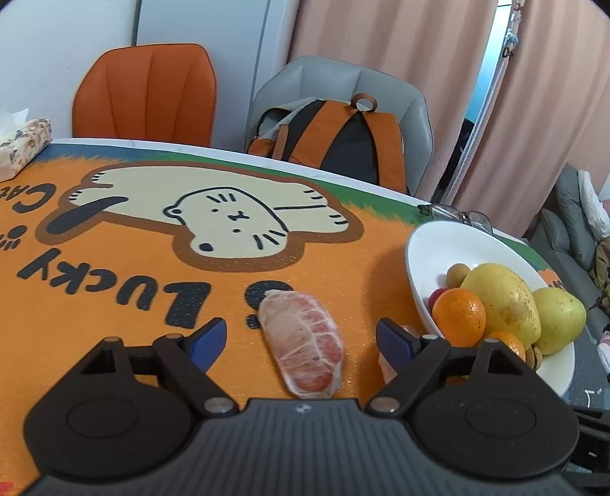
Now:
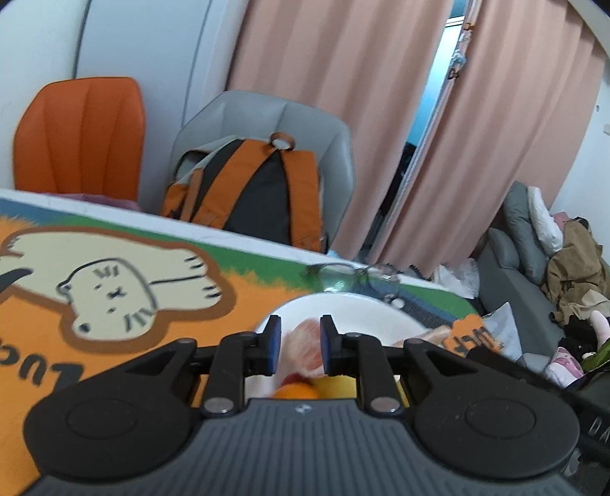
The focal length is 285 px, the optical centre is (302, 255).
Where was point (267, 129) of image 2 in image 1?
[345, 93]
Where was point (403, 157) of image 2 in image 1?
[461, 133]
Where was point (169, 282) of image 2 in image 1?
[294, 209]
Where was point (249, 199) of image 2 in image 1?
[337, 154]
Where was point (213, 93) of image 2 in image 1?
[281, 60]
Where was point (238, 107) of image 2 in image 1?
[316, 70]
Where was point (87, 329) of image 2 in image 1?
[209, 248]
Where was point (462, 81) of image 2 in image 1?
[516, 61]
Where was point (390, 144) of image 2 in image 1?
[449, 119]
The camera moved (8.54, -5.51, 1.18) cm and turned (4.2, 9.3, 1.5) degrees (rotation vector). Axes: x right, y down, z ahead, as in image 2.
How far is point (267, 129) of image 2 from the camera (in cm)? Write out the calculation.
Same point in image 1: (345, 93)
Lens distortion: too large to triangulate
Depth ≈ 69.0 cm
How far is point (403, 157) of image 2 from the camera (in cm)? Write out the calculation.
Same point in image 1: (461, 133)
Lens distortion: too large to triangulate
Depth ≈ 146.9 cm
